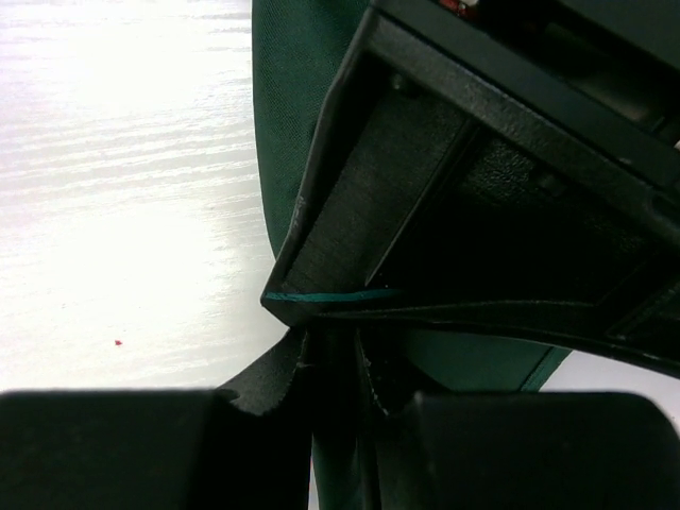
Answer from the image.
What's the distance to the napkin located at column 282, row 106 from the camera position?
~131 millimeters
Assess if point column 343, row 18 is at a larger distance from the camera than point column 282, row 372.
yes
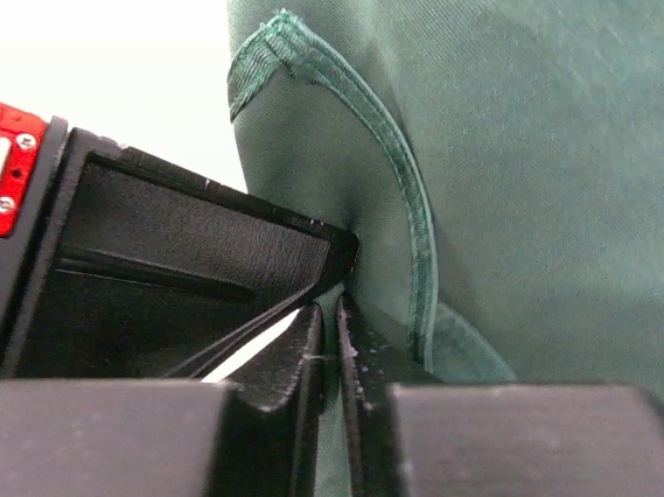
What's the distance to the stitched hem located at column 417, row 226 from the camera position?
~115 millimeters
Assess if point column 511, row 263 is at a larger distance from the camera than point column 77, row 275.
yes
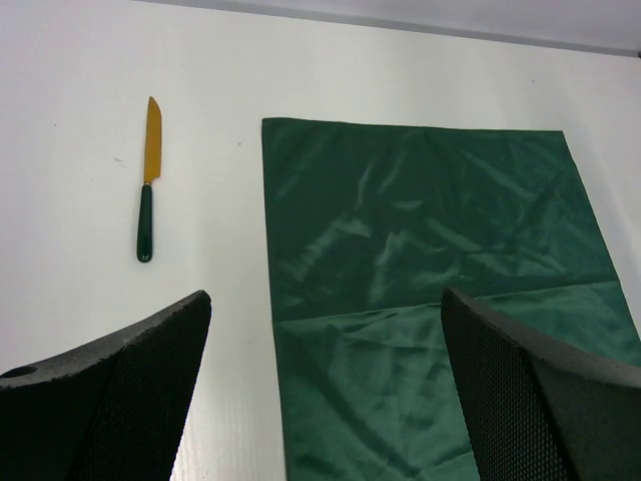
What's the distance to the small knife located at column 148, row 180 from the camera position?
~410 millimeters
